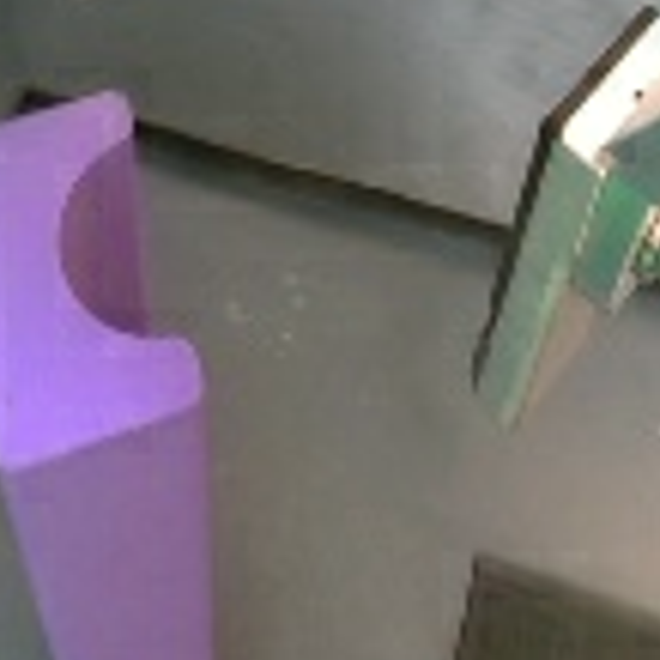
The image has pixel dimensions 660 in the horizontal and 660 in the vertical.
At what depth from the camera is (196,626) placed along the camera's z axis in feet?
0.674

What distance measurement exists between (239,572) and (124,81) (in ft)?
0.539

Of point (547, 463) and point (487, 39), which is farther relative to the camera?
point (487, 39)

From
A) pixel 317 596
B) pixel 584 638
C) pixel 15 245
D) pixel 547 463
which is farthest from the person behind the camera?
pixel 547 463

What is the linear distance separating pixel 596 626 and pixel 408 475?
0.251 ft

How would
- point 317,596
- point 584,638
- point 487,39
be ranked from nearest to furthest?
point 584,638, point 317,596, point 487,39

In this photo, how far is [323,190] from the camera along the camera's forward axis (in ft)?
1.248

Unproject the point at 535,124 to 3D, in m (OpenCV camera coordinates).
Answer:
(0.075, -0.058, 0.361)

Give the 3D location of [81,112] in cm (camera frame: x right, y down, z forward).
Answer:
(-4.9, -3.2, 18.2)

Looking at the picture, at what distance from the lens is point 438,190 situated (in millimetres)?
370

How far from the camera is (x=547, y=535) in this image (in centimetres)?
31.9

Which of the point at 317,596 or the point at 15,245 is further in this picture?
the point at 317,596

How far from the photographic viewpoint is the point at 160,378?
156mm

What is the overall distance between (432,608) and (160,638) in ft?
0.403

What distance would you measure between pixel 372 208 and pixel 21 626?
0.178 metres

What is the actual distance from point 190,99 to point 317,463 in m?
0.128

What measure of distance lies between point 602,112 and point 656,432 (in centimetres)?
24.0

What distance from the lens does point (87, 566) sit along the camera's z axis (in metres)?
0.172

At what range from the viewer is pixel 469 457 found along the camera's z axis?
33.0 cm

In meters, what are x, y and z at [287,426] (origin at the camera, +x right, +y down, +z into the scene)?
(-0.015, 0.025, 0.330)

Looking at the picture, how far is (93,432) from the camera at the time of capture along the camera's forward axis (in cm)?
15.0

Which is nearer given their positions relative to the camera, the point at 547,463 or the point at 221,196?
the point at 547,463

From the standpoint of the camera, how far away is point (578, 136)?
11.9 cm
